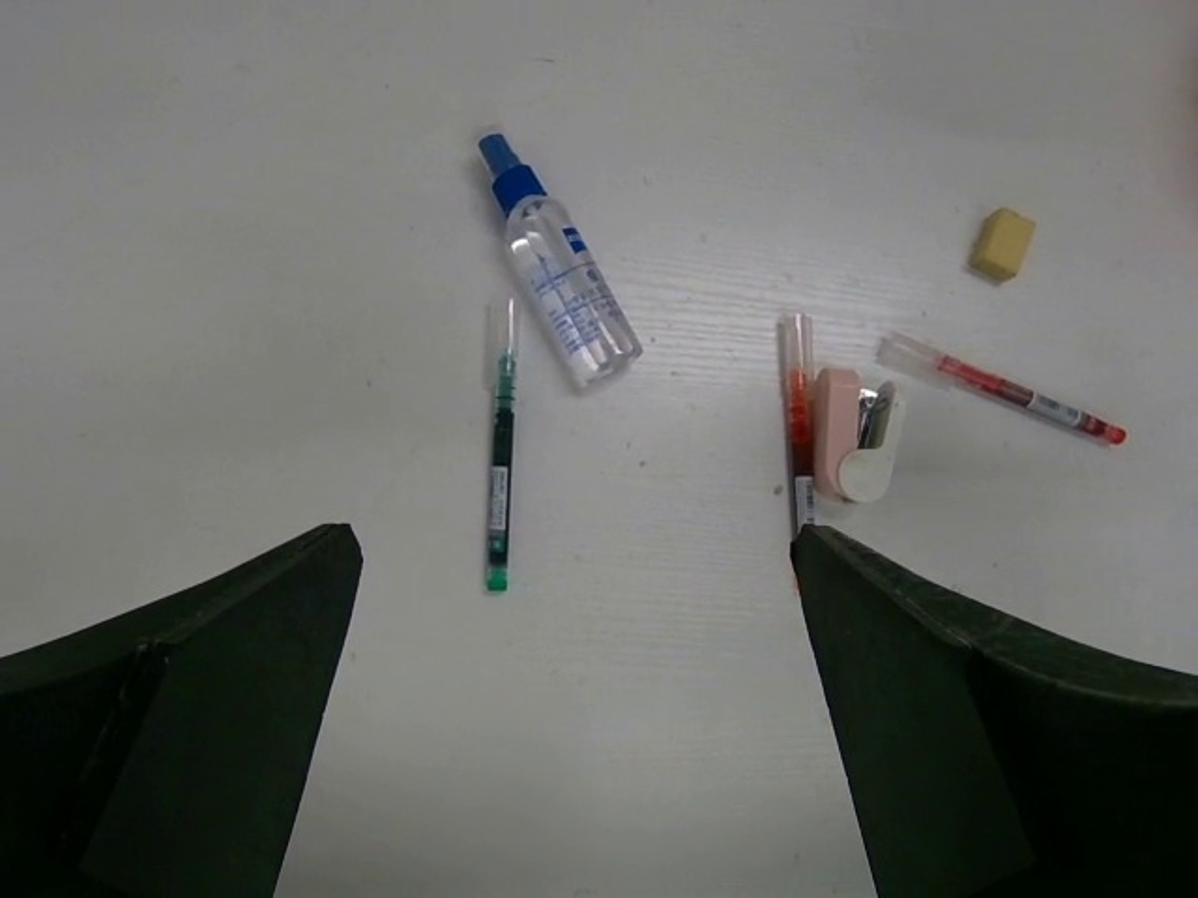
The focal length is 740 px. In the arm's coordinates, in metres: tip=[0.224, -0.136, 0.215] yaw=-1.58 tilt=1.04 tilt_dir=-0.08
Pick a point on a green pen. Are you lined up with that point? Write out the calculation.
Green pen: at (506, 322)
Going straight down, the gripper lands at: (538, 554)
Gap right in the picture ≈ -0.017 m
Gap up in the picture ≈ 0.112 m
Picture right, in the arm's axes = (cos(yaw), sin(yaw)) = (cos(-1.58), sin(-1.58)) = (-0.009, -1.000)
Picture up, in the arm's axes = (-sin(yaw), cos(yaw)) = (1.000, -0.009)
Move = gap right × picture right + gap up × picture up = -0.017 × (-0.009, -1.000) + 0.112 × (1.000, -0.009) = (0.112, 0.016) m
Goal = tip + move = (0.224, -0.136) + (0.112, 0.016) = (0.336, -0.120) m
Distance to move = √(0.112² + 0.016²) = 0.113 m
Lined up (within 0.02 m)? 0.113 ≥ 0.02, so no
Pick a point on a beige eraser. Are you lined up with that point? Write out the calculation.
Beige eraser: at (1004, 242)
Going straight down, the gripper lands at: (538, 554)
Gap right in the picture ≈ 0.243 m
Gap up in the picture ≈ 0.162 m
Picture right, in the arm's axes = (cos(yaw), sin(yaw)) = (cos(-1.58), sin(-1.58)) = (-0.009, -1.000)
Picture up, in the arm's axes = (-sin(yaw), cos(yaw)) = (1.000, -0.009)
Move = gap right × picture right + gap up × picture up = 0.243 × (-0.009, -1.000) + 0.162 × (1.000, -0.009) = (0.160, -0.244) m
Goal = tip + move = (0.224, -0.136) + (0.160, -0.244) = (0.384, -0.380) m
Distance to move = √(0.160² + (-0.244)²) = 0.292 m
Lined up (within 0.02 m)? 0.292 ≥ 0.02, so no
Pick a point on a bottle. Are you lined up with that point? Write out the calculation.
Bottle: at (555, 270)
Going straight down, the gripper lands at: (538, 554)
Gap right in the picture ≈ 0.005 m
Gap up in the picture ≈ 0.130 m
Picture right, in the arm's axes = (cos(yaw), sin(yaw)) = (cos(-1.58), sin(-1.58)) = (-0.009, -1.000)
Picture up, in the arm's axes = (-sin(yaw), cos(yaw)) = (1.000, -0.009)
Move = gap right × picture right + gap up × picture up = 0.005 × (-0.009, -1.000) + 0.130 × (1.000, -0.009) = (0.130, -0.006) m
Goal = tip + move = (0.224, -0.136) + (0.130, -0.006) = (0.354, -0.142) m
Distance to move = √(0.130² + (-0.006)²) = 0.130 m
Lined up (within 0.02 m)? 0.130 ≥ 0.02, so no
